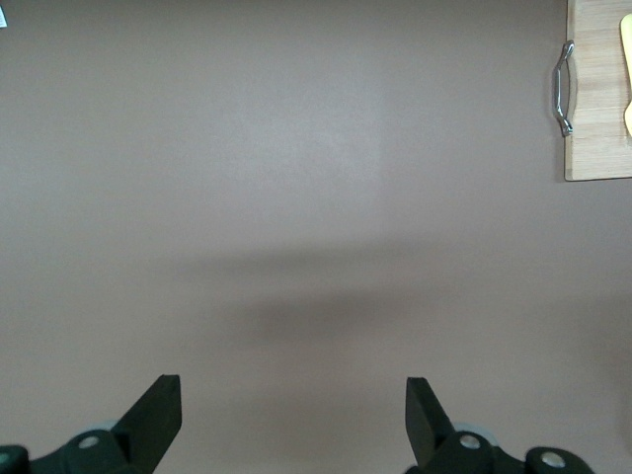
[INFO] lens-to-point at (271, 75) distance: 494 mm
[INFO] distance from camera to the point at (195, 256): 525 mm
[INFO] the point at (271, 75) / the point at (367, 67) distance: 126 mm
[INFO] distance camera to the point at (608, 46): 492 mm
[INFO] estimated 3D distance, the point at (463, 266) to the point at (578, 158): 208 mm
